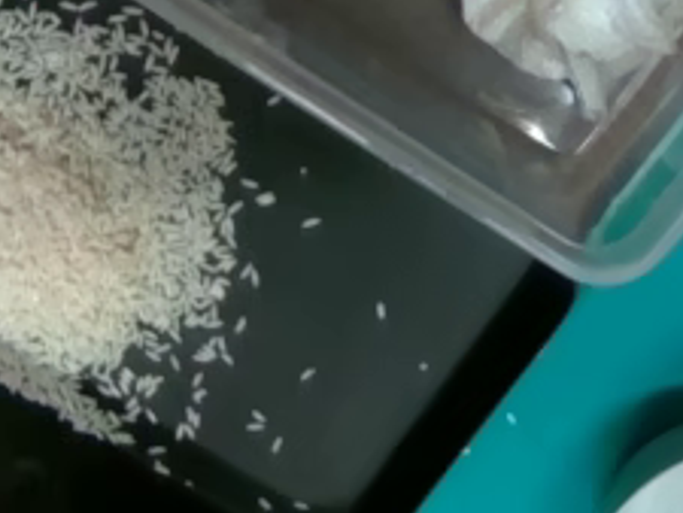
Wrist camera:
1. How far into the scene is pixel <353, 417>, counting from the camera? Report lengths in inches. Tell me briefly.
Pixel <353, 417> appears at a camera distance of 15.7 in.
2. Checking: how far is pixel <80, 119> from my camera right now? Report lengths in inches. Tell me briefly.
The estimated depth of pixel <80, 119> from the camera is 14.7 in.
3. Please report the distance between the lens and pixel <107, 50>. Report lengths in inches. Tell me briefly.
In camera coordinates, pixel <107, 50> has a depth of 14.4 in.
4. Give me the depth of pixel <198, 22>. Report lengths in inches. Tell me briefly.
Along the camera's viewing axis, pixel <198, 22> is 10.2 in out.
